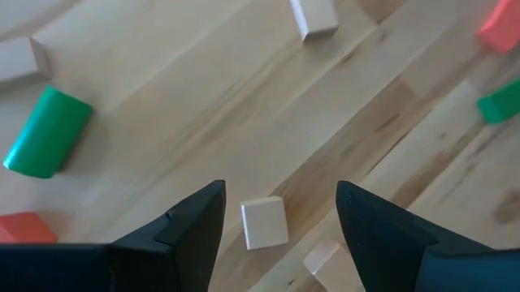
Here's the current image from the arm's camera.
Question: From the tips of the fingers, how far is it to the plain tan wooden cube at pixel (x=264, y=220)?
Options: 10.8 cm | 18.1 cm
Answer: 10.8 cm

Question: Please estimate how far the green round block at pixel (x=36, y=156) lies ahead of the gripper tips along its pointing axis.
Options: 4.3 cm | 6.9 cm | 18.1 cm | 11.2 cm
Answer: 6.9 cm

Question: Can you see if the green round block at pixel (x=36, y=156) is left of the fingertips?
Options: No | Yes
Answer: Yes

